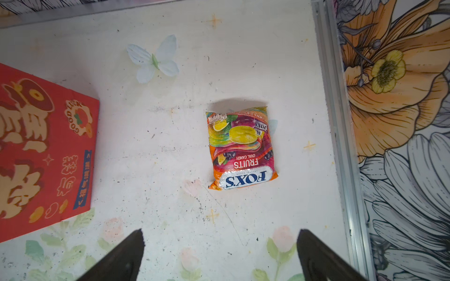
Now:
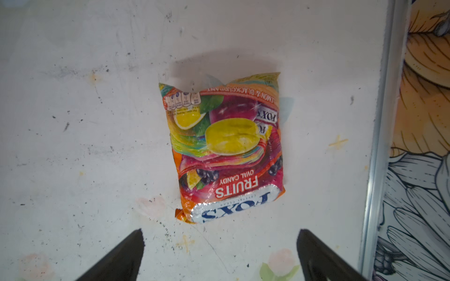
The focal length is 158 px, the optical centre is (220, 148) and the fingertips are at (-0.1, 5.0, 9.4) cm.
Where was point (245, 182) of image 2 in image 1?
[250, 160]
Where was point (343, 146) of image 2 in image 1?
[313, 148]
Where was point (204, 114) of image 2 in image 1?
[228, 123]
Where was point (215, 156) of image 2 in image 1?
[233, 143]
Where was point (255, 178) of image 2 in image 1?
[256, 159]
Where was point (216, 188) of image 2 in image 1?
[234, 162]
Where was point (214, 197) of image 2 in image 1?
[233, 168]
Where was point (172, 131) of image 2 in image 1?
[211, 134]
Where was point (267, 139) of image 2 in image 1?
[261, 138]
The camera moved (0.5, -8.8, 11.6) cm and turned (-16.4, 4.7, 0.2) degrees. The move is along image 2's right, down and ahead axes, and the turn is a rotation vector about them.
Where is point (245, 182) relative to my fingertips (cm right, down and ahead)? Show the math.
In image 1: (250, 160)
Lens distortion: small
Corrected for the turn = (250, 160) rotated by (16.4, -4.7, -0.2) degrees = (237, 114)
Parallax in y = 114 − 182 = -68 px
Pixels from centre = 114 − 148 = -34 px
Depth = (focal length × move down − pixels from centre × move ahead) / parallax = (158 × (-8.8) − (-34) × 11.6) / (-68) = (-1390.4 − (-394.4)) / (-68) = -996 / (-68) = 14.6 cm
Right of the camera ≈ 2.3 cm
Down from the camera ≈ 2.9 cm
From the fingertips = (right, down, depth) − fingertips = (2.3, 2.9, 14.6) − (-0.1, 5.0, 9.4) = (2.4, -2.1, 5.2) cm
Between the fingers? no
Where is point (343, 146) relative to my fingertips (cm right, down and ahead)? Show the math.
In image 1: (313, 148)
Lens distortion: small
Corrected for the turn = (313, 148) rotated by (16.4, -4.7, -0.2) degrees = (300, 102)
Parallax in y = 102 − 146 = -44 px
Pixels from centre = 102 − 148 = -46 px
Depth = (focal length × move down − pixels from centre × move ahead) / parallax = (158 × (-8.8) − (-46) × 11.6) / (-44) = (-1390.4 − (-533.6)) / (-44) = -856.8 / (-44) = 19.5 cm
Right of the camera = (x − centre x) × depth / focal length = (343 − 220) × 19.5 / 158 = 15.2 cm
Down from the camera = (y − centre y) × depth / focal length = (146 − 148) × 19.5 / 158 = -0.2 cm
From the fingertips = (right, down, depth) − fingertips = (15.2, -0.2, 19.5) − (-0.1, 5.0, 9.4) = (15.3, -5.2, 10.1) cm
Between the fingers? no
